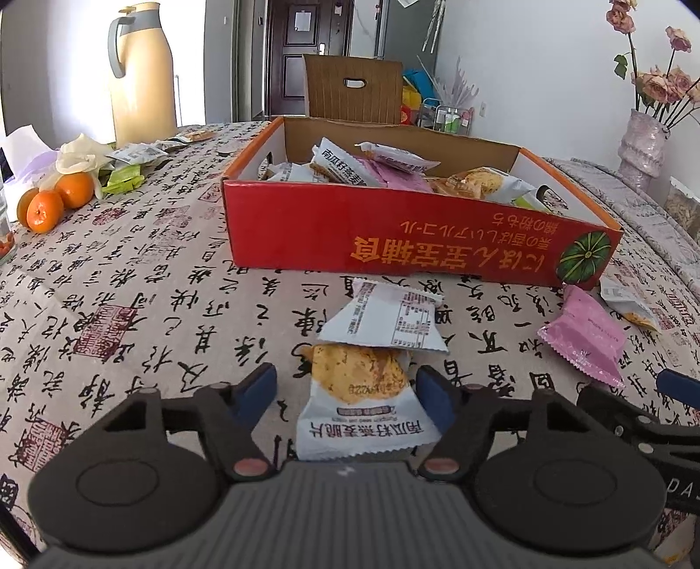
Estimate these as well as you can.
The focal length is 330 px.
### Next: the surface at (332,29) or the calligraphy-printed tablecloth at (145,307), which is closer to the camera?
the calligraphy-printed tablecloth at (145,307)

### Find the depth of the surface at (494,121).
~1.553m

### The surface at (207,341) vs the surface at (462,192): is the first one nearer the camera?
yes

### please estimate depth for the surface at (106,393)
~0.140m

